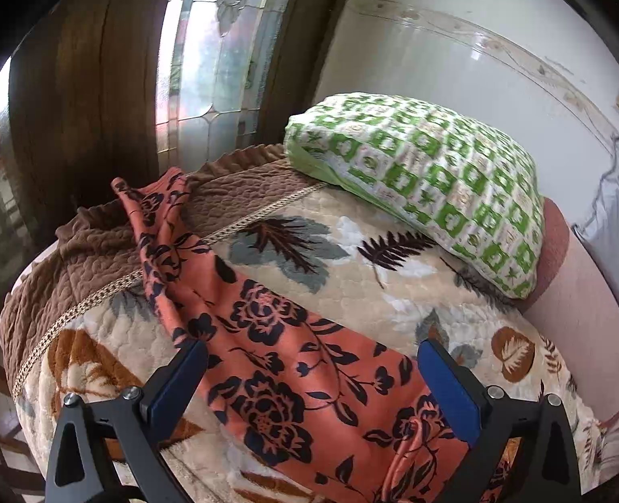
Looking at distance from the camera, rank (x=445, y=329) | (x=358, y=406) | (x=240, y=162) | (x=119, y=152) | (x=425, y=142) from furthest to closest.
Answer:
(x=119, y=152) → (x=240, y=162) → (x=425, y=142) → (x=445, y=329) → (x=358, y=406)

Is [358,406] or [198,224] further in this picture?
[198,224]

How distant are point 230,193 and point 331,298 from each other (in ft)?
0.68

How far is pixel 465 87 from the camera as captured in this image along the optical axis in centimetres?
52.5

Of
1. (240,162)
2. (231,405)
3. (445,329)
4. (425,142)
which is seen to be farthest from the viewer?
(240,162)

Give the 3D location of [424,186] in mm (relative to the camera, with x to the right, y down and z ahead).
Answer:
(164, -95, 320)

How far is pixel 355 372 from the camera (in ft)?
0.66

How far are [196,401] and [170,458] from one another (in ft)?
0.18

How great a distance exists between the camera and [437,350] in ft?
0.31

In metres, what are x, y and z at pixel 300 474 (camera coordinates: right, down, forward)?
(-0.006, 0.139, 0.109)

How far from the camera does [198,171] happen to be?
34.9 cm

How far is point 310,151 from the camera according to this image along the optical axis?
0.37 m

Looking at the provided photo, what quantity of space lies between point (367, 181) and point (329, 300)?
7.50 inches

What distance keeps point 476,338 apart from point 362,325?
191mm

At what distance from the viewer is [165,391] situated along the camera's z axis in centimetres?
6.6

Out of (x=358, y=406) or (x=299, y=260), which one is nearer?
(x=358, y=406)

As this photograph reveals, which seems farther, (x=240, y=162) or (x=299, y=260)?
(x=240, y=162)

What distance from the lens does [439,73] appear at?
0.56m

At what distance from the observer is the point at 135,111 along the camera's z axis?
1.432 feet

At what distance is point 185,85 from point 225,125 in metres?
0.21

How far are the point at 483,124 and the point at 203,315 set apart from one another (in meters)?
0.62

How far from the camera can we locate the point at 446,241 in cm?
33.8

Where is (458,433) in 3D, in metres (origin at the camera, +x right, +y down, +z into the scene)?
(0.054, 0.064, 0.059)
